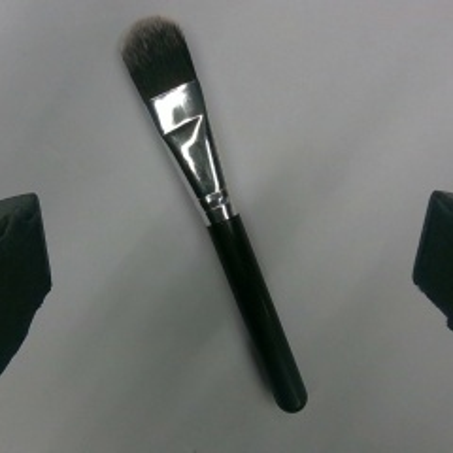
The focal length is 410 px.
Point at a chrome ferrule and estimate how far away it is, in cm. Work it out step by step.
Position in the image: (178, 108)
Opposite edges: (170, 91), (233, 216)
Apparent span = sqrt((233 - 170)^2 + (216 - 91)^2) = 140 px
True span: about 4.8 cm
Distance from the camera = focal length * true span / apparent span = 410 * 4.8 / 140 = 14.1 cm
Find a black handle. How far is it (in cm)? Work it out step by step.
Position in the image: (227, 231)
Opposite edges: (223, 220), (296, 411)
Apparent span = sqrt((296 - 223)^2 + (411 - 220)^2) = 204 px
True span: about 7.5 cm
Distance from the camera = focal length * true span / apparent span = 410 * 7.5 / 204 = 15.1 cm
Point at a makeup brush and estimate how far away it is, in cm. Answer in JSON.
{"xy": [155, 51], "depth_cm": 13.7}
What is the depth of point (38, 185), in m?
0.146
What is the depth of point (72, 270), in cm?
15.0
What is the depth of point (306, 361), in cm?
15.8
